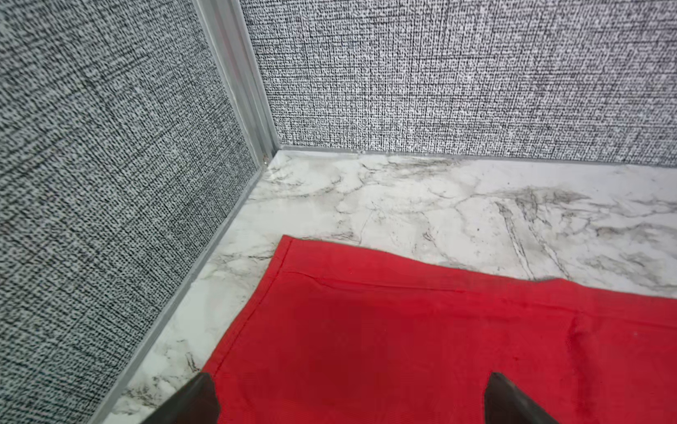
Prompt: Compare the depth of pixel x=507, y=211 and pixel x=594, y=405. Which is farther? Answer in a sentence.
Response: As for pixel x=507, y=211 and pixel x=594, y=405, the farther away is pixel x=507, y=211.

Prompt: Compare the depth of pixel x=385, y=59 and pixel x=74, y=17. Which is farther? Answer in a sentence.
Response: As for pixel x=385, y=59 and pixel x=74, y=17, the farther away is pixel x=385, y=59.

Prompt: Compare the depth of pixel x=24, y=192 and pixel x=303, y=18. Which is farther? Answer in a sentence.
Response: As for pixel x=24, y=192 and pixel x=303, y=18, the farther away is pixel x=303, y=18.

Prompt: What's the distance from my viewpoint to pixel x=592, y=72? Answer in a sentence.
Response: From where the picture was taken, pixel x=592, y=72 is about 34.9 cm away.

Prompt: Tell me how far it is between pixel x=592, y=72 and pixel x=385, y=59. Answer in a sentence.
Response: In the real scene, pixel x=592, y=72 and pixel x=385, y=59 are separated by 25.8 cm, point to point.

Prompt: In three-dimensional space, how far apart are pixel x=507, y=211 and pixel x=594, y=405? Answer in a sentence.
Response: The estimated distance from pixel x=594, y=405 to pixel x=507, y=211 is 18.6 cm.

